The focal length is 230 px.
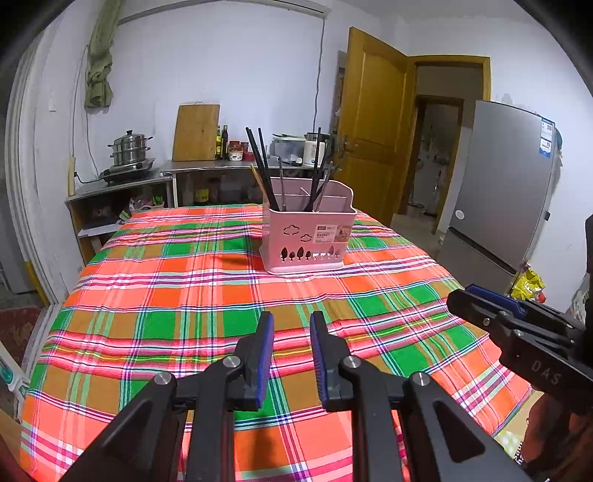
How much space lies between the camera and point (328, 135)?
138.9cm

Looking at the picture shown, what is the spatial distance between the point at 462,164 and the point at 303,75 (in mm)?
2241

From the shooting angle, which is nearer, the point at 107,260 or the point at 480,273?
the point at 107,260

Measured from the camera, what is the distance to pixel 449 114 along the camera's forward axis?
90.26 inches

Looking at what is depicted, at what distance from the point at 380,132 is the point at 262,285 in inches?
73.29

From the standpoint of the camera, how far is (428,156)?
316.9cm

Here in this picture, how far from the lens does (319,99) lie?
1614mm

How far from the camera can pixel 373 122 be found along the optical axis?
1.545 meters

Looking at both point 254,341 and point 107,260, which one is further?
point 107,260

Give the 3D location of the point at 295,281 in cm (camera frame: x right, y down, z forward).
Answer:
(0.3, 3.6, 36.6)

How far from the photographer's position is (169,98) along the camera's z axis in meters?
1.171

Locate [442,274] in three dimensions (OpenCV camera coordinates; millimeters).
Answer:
(320, 33, 417)

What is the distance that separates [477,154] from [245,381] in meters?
1.349

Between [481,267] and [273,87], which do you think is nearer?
[481,267]

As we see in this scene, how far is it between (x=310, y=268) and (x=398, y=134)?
1979 millimetres

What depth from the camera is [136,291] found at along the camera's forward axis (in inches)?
11.40

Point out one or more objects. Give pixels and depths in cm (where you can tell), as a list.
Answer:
- steamer pot (129, 148): 100.2 cm
- pink utensil basket (309, 237): 36.7 cm
- yellow door (374, 137): 162.1 cm
- counter (222, 167): 122.4 cm
- cutting board (196, 131): 136.1 cm
- grey fridge (504, 185)

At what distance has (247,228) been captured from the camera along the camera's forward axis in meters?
0.491
